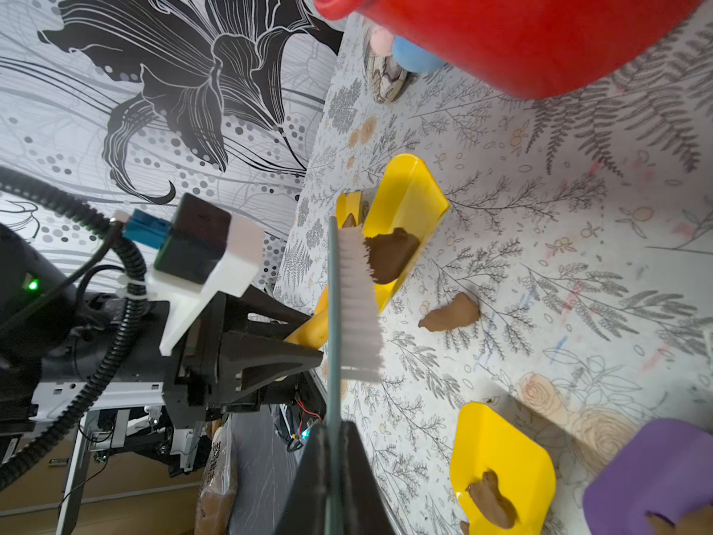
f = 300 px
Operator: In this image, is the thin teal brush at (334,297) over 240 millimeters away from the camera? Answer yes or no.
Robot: no
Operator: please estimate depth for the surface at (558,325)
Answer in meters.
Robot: 0.216 meters
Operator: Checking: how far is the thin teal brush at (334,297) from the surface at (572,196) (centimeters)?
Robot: 20.0 centimeters
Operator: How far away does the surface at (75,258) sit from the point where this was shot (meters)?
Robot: 0.554 meters
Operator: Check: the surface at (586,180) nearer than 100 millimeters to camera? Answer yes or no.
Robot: no
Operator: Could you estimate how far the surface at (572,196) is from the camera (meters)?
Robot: 0.223 meters
